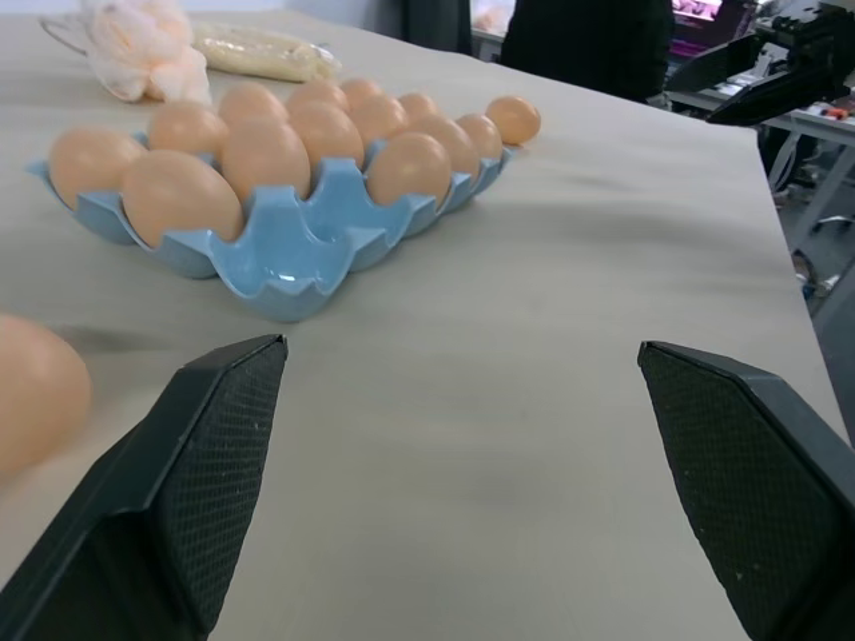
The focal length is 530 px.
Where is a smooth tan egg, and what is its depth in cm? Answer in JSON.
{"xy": [414, 166], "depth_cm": 25.1}
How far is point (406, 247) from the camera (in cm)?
27.4
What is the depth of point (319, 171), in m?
0.25
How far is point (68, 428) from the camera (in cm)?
13.9
